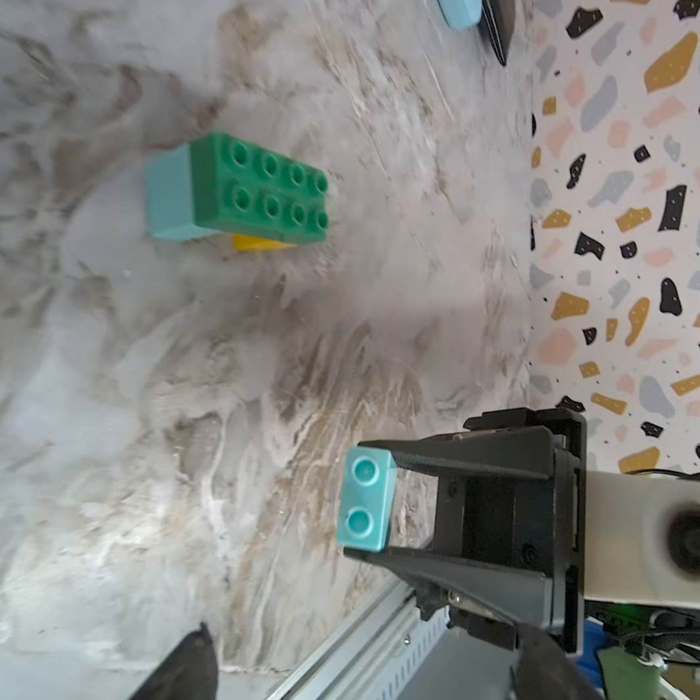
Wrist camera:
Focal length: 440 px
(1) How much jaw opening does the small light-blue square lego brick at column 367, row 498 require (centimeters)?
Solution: ~1.8 centimeters
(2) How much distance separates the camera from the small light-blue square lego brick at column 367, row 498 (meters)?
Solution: ~0.156 meters
